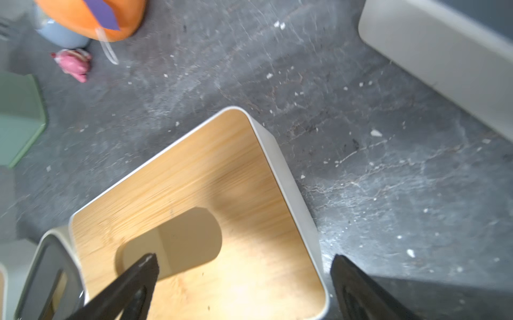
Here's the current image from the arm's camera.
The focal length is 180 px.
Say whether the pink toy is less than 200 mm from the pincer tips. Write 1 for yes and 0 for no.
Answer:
0
